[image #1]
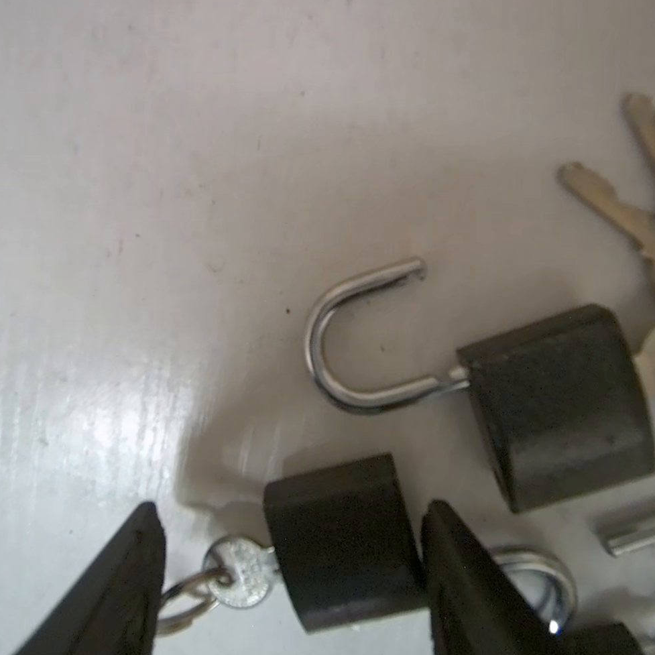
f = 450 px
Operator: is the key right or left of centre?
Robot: right
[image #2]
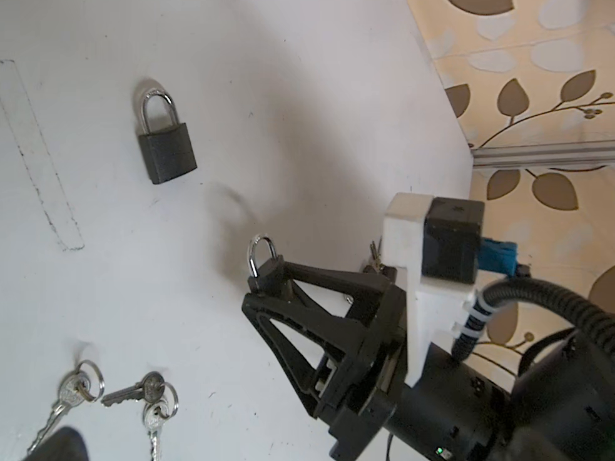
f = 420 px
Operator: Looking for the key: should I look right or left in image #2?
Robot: left
